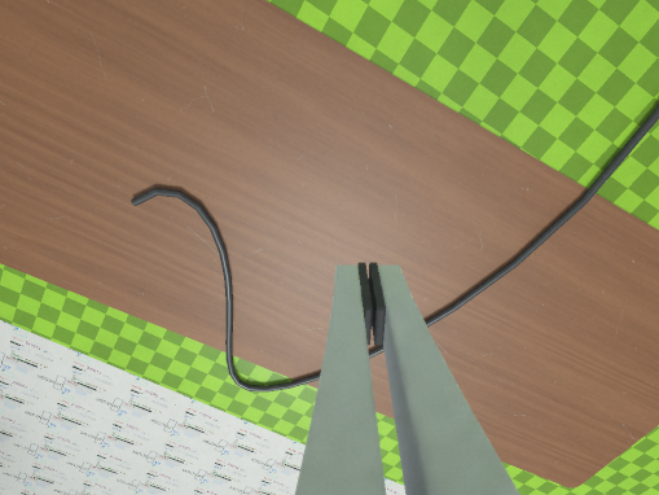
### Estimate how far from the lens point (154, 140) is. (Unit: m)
0.265 m

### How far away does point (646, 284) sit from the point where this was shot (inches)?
12.1 in

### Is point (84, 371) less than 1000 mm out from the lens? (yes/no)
no

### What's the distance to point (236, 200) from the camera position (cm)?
28.3 cm

